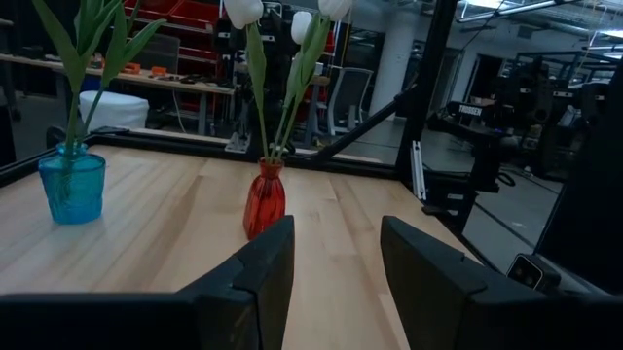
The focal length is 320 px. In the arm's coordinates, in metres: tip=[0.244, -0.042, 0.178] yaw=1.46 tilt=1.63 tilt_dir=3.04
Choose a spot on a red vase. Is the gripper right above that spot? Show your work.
Red vase: pixel (265, 210)
Spot straight below the gripper: below the image
Gap right in the image ≈ -0.055 m
Gap up in the image ≈ 0.303 m
Image right, in the arm's axes = (cos(yaw), sin(yaw)) = (cos(1.46), sin(1.46)) = (0.111, 0.994)
Image up, in the arm's axes = (-sin(yaw), cos(yaw)) = (-0.994, 0.111)
Move = gap right × image right + gap up × image up = -0.055 × (0.111, 0.994) + 0.303 × (-0.994, 0.111) = (-0.307, -0.021) m
Goal = tip + move = (0.244, -0.042) + (-0.307, -0.021) = (-0.063, -0.063) m
Distance to move = √((-0.307)² + (-0.021)²) = 0.308 m
Lined up (within 0.02 m)? 0.308 ≥ 0.02, so no
